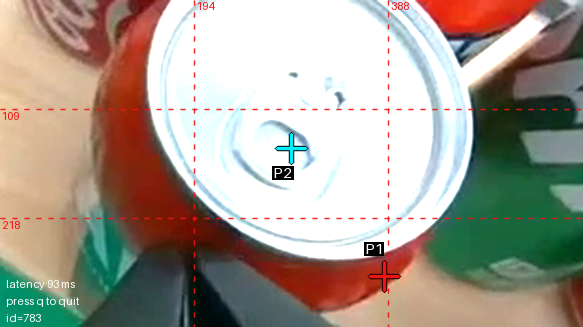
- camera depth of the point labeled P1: 4.8 inches
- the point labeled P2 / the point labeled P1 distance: 1.1 inches
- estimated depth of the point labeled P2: 4.4 inches
